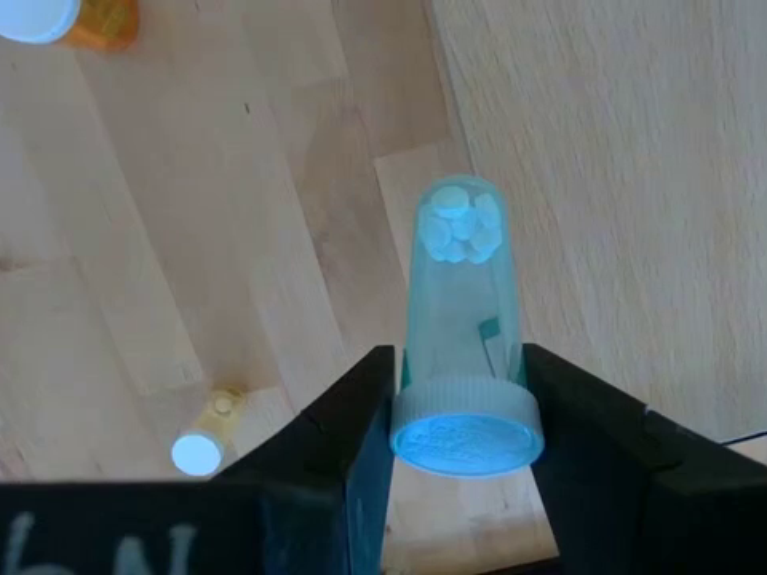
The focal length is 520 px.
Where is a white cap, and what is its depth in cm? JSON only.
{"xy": [464, 417], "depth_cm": 8.2}
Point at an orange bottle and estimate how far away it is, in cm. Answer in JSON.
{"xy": [95, 24], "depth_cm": 25.0}
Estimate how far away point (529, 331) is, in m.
0.17
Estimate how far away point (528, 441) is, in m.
0.09
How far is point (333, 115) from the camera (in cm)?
28.9
